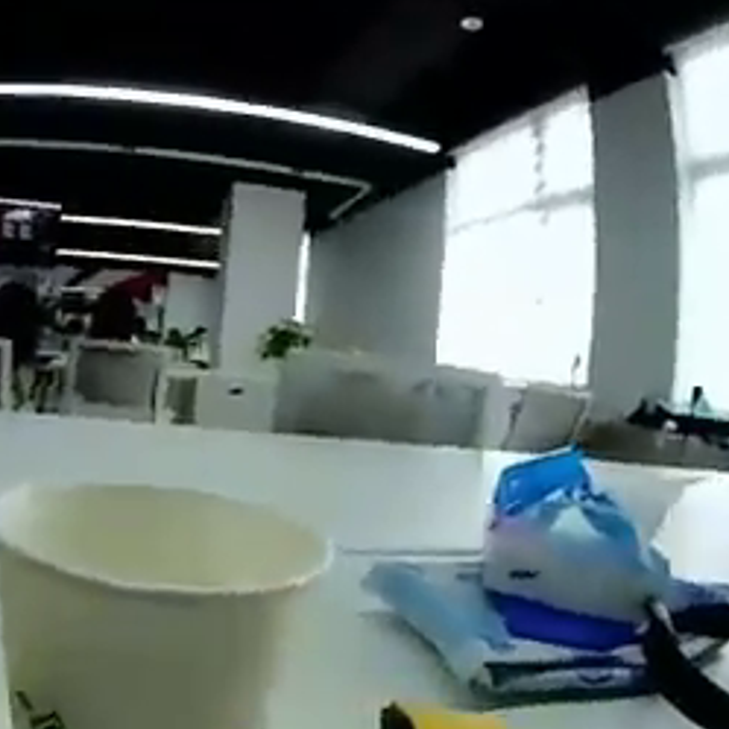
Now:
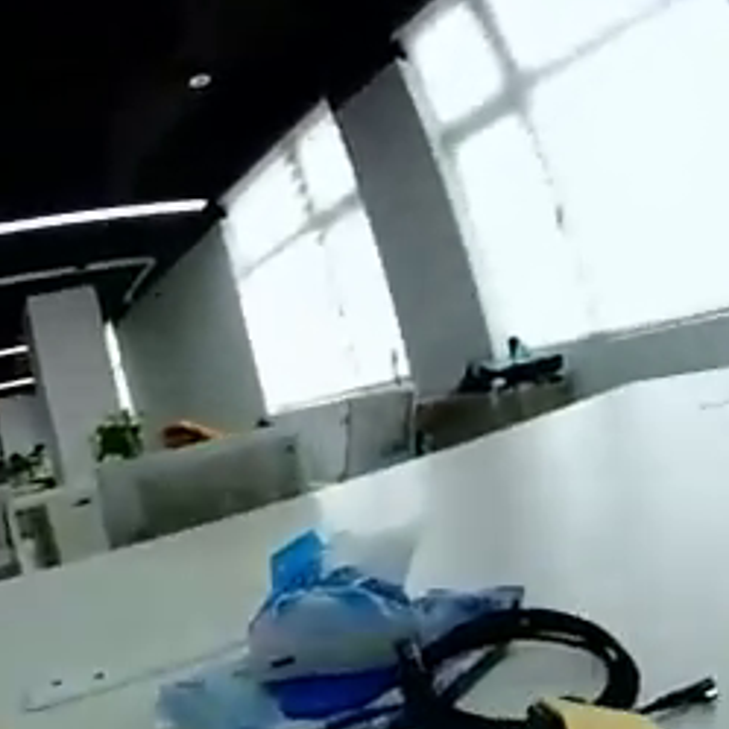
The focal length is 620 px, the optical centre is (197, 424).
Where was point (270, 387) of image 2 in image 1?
[442, 351]
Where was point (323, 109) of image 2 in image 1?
[580, 95]
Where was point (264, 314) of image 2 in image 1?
[462, 277]
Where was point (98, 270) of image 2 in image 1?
[313, 179]
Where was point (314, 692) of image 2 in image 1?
[544, 621]
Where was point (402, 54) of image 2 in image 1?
[672, 69]
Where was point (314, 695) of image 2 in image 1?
[545, 624]
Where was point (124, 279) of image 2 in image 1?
[336, 196]
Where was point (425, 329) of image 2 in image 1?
[615, 348]
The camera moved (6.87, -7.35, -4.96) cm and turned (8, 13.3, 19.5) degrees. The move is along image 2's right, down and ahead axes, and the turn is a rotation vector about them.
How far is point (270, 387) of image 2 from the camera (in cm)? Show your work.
Same point in image 1: (442, 351)
Lens distortion: too large to triangulate
Estimated depth ≈ 501.5 cm
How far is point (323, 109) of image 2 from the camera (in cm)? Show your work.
Same point in image 1: (580, 95)
Lens distortion: too large to triangulate
Estimated depth ≈ 378.5 cm
